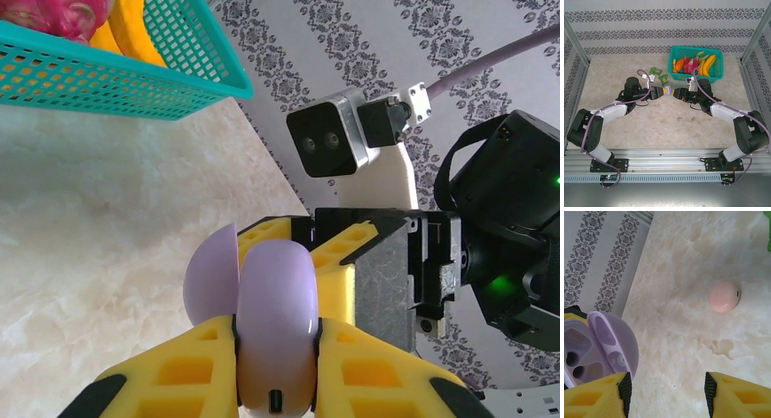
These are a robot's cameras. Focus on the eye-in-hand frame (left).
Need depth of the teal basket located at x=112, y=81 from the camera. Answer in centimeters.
29.2
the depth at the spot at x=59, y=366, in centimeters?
22.2
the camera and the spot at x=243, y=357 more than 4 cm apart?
Yes.
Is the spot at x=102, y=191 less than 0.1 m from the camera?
No.
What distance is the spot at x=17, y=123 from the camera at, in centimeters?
28.2
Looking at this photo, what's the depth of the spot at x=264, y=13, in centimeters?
66.5
